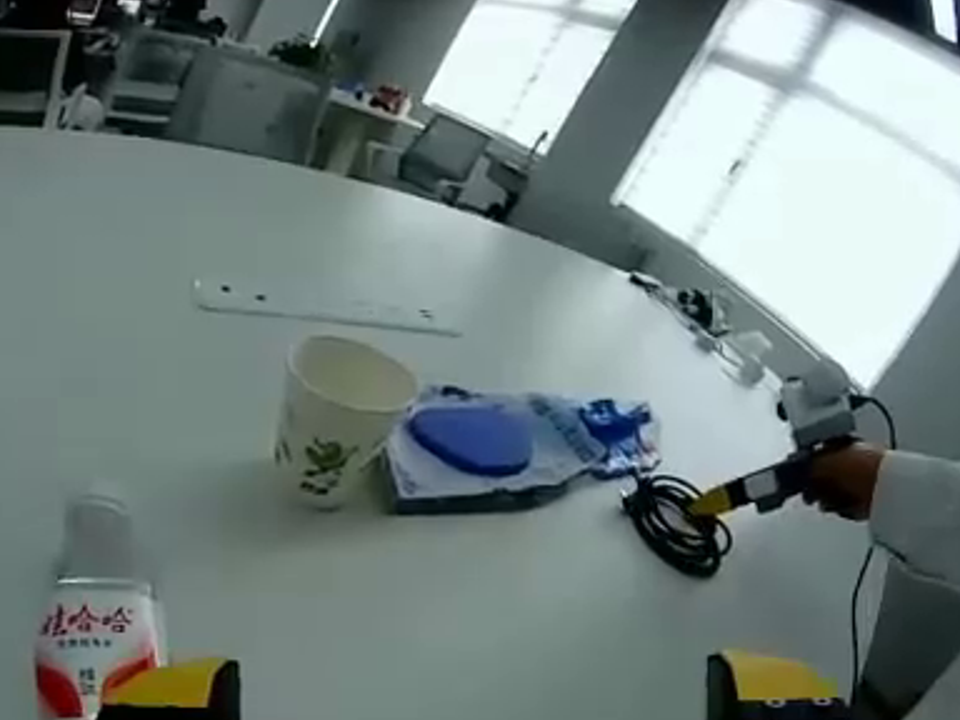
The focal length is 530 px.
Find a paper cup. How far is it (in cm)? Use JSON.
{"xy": [321, 438], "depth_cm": 25.9}
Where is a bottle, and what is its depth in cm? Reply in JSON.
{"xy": [98, 638], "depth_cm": 12.8}
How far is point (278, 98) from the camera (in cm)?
124.9
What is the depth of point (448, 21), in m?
3.695
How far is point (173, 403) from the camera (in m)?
0.298
